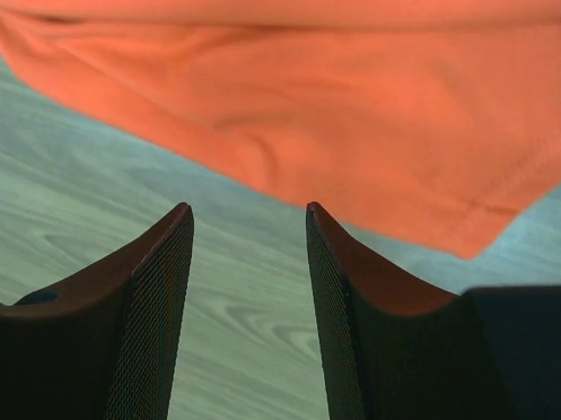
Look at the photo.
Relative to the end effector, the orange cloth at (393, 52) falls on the right.
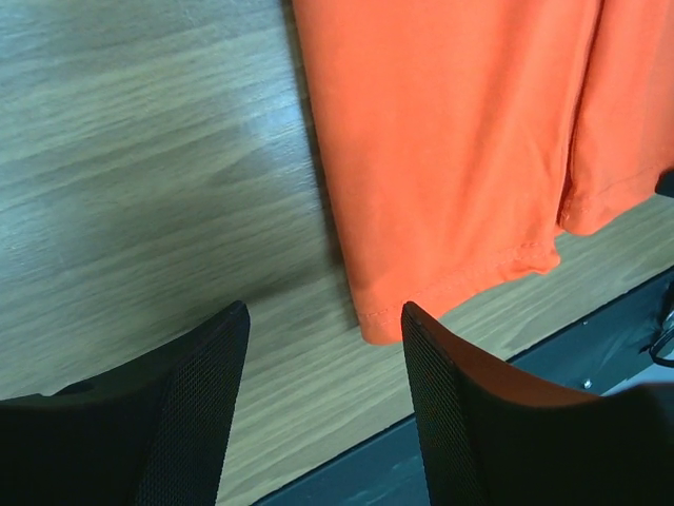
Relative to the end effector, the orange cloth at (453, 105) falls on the right.
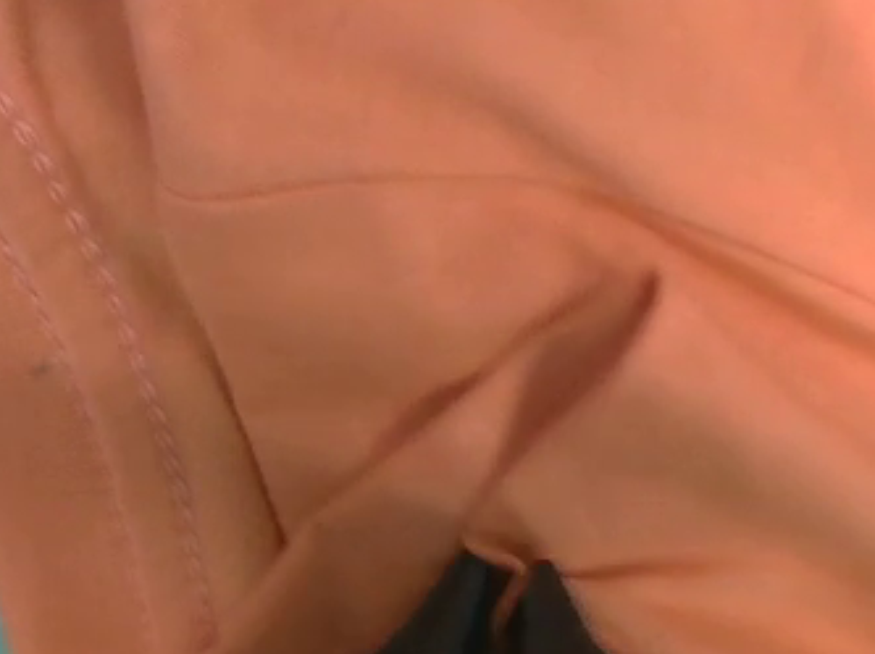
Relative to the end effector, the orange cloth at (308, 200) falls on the left.
